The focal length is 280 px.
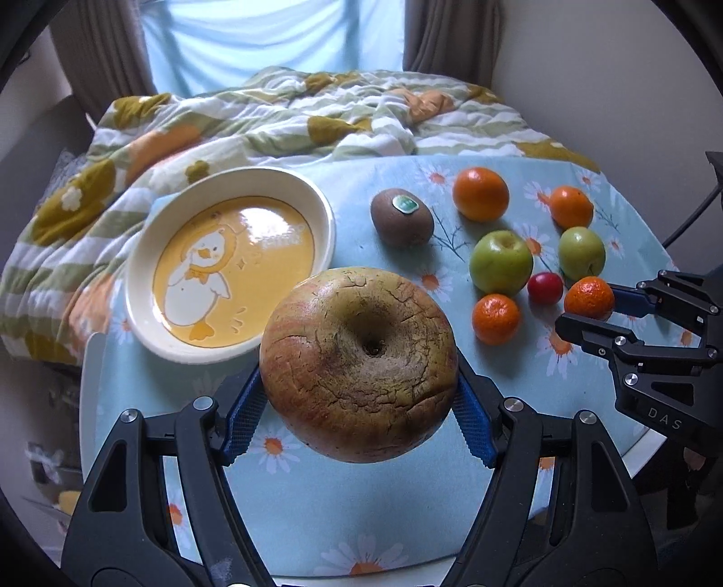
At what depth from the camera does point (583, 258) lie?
0.642 feet

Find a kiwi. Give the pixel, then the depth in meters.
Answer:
[401,218], 0.219 meters

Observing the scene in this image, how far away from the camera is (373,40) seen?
3.453ft

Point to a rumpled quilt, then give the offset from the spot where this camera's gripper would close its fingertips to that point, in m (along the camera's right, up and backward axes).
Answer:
[271, 113], offset (-0.259, 0.516, -0.562)

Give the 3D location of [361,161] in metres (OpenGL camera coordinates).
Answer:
(0.002, 0.139, -0.316)

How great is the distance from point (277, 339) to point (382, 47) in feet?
5.21

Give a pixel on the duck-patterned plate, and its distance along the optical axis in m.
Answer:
[145, 253], 0.212 m

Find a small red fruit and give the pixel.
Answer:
(545, 288)

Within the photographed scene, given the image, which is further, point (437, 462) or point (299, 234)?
point (299, 234)

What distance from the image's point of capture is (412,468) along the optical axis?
14.9 cm

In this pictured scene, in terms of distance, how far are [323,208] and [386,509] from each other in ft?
0.75

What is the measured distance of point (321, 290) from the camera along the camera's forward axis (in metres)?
0.09

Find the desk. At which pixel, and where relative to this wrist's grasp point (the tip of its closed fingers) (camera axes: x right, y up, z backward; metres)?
(316, 497), offset (-0.027, -0.109, -0.007)

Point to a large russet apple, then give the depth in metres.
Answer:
(359, 364), 0.082 metres

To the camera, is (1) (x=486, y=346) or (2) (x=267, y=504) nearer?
(2) (x=267, y=504)

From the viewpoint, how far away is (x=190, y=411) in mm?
65

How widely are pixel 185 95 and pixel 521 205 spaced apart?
1.61m

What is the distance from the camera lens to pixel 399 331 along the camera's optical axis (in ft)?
0.29

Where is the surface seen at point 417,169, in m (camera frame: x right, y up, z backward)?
(0.068, 0.126, -0.307)

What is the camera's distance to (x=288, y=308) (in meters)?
0.09

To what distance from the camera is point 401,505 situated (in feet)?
0.44

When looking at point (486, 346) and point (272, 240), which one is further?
point (272, 240)

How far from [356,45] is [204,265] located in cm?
144.5
